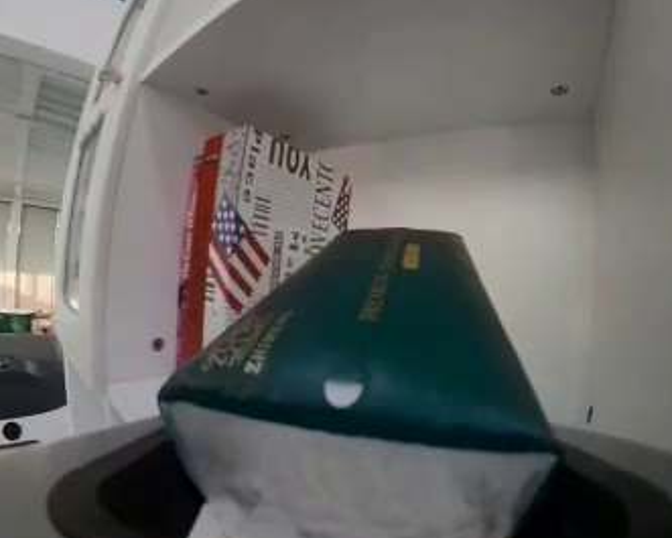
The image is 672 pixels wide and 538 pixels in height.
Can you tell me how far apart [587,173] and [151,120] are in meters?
0.440

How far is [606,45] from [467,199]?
191 mm

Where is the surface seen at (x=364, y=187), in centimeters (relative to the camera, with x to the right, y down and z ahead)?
(3.6, -10.5, 38.5)

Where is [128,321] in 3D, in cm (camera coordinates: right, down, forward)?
(-21.0, 5.2, 27.9)

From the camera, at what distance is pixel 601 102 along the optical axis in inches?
7.11

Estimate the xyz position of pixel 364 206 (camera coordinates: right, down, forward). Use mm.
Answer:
(35, -80, 384)

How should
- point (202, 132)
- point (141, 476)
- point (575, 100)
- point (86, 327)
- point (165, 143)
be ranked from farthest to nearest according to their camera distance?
point (202, 132)
point (165, 143)
point (86, 327)
point (575, 100)
point (141, 476)

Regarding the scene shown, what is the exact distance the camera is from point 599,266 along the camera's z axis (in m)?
0.211

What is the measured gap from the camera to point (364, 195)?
0.385 metres

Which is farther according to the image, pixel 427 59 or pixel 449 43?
pixel 427 59

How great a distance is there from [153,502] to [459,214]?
331mm

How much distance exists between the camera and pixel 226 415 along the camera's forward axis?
0.232 feet

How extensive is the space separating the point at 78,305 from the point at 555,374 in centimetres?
49.3

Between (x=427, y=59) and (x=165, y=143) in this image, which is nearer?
(x=427, y=59)

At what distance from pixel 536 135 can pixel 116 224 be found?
429 mm

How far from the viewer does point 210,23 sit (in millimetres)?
191

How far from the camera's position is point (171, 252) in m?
0.315

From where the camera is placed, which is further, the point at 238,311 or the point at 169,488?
the point at 238,311

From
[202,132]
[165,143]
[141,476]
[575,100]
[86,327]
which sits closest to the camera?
[141,476]

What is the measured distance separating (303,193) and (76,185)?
0.375 meters

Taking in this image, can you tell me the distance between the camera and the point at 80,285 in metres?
0.276

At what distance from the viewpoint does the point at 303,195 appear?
12.92 inches

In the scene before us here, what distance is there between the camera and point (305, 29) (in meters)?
0.198
